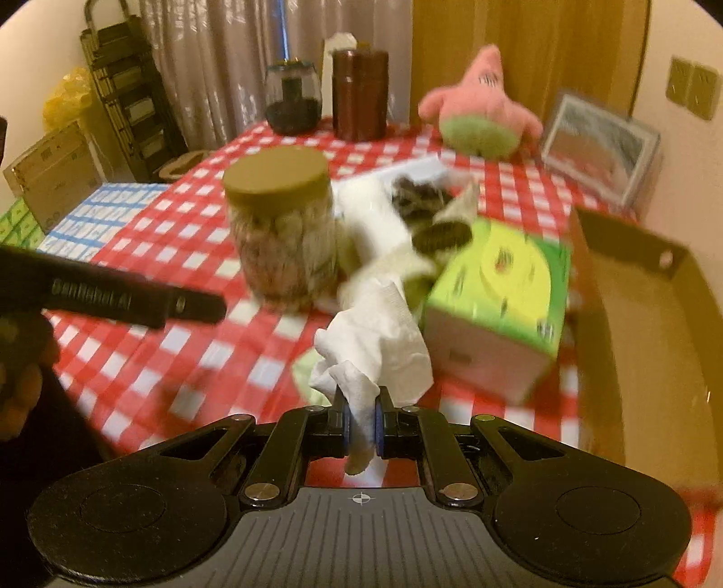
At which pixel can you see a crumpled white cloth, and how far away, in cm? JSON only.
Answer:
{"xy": [379, 335], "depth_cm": 15.1}

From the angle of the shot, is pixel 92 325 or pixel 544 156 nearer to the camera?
pixel 92 325

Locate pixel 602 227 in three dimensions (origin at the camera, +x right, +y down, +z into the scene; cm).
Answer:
(31.4, -11.0, 34.8)

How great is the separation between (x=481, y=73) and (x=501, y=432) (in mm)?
680

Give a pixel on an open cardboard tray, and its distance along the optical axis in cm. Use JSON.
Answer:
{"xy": [645, 339], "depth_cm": 28.3}

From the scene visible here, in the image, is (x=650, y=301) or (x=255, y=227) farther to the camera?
(x=650, y=301)

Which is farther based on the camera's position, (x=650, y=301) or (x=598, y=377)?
(x=650, y=301)

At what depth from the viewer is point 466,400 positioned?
258mm

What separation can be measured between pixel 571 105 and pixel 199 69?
1987 millimetres

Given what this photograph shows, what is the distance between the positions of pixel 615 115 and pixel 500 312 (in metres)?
0.531

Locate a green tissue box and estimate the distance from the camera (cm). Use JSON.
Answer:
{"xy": [502, 289], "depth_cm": 22.3}

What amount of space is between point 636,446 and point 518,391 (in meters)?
0.141

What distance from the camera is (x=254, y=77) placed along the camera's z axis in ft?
4.753

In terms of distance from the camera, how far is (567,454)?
69 millimetres

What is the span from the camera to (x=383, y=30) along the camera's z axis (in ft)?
3.737

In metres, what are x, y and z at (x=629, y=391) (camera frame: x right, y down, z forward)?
(0.261, 0.077, 0.245)

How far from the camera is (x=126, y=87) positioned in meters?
1.394

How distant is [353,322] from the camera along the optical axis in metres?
0.154

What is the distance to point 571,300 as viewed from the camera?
321 mm

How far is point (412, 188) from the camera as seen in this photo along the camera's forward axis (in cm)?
30.8
